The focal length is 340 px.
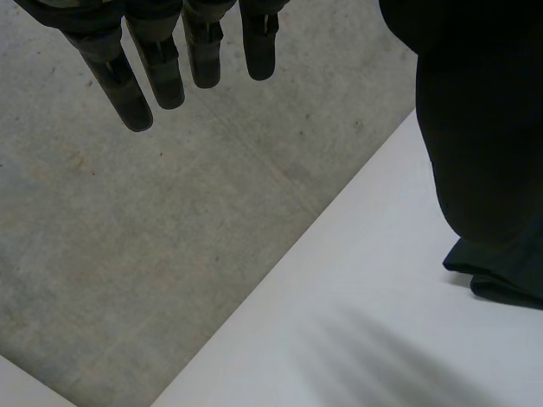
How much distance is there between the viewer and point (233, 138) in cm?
67.9

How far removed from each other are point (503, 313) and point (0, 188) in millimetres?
733

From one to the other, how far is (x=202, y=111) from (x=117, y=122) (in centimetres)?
15.7

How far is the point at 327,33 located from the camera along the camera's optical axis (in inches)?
28.65

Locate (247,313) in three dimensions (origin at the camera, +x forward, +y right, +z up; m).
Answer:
(0.644, -0.045, -0.209)

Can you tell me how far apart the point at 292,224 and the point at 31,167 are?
0.49m

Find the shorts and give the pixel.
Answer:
(503, 276)

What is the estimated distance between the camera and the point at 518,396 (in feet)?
0.87

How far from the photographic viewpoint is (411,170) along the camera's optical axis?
61.1 centimetres

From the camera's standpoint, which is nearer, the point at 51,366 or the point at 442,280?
the point at 442,280

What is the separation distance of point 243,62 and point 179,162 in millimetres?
237

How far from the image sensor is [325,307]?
1.659 feet

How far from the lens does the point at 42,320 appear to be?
1.946 feet

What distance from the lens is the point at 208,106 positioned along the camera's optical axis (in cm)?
66.2

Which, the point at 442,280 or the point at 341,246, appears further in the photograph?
the point at 341,246

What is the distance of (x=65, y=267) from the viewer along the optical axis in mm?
600

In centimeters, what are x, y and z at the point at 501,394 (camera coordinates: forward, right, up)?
(27.3, 18.7, -15.6)
